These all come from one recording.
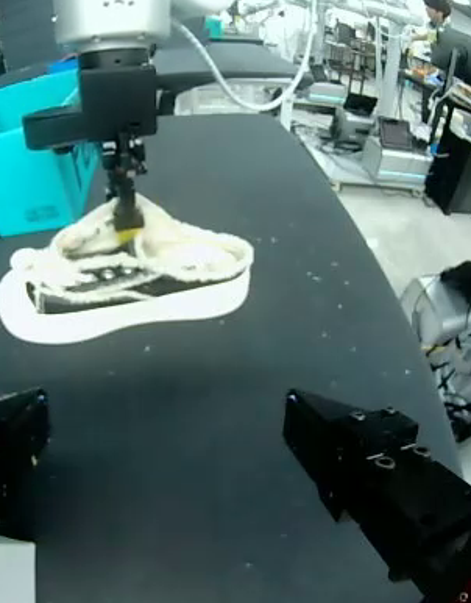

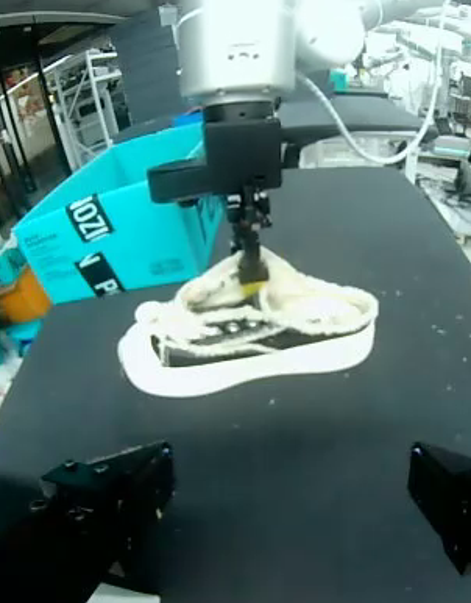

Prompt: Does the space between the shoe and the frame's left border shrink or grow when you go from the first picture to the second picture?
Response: grow

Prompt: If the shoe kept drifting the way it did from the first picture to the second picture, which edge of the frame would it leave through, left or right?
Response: right

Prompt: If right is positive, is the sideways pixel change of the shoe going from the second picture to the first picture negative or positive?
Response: negative

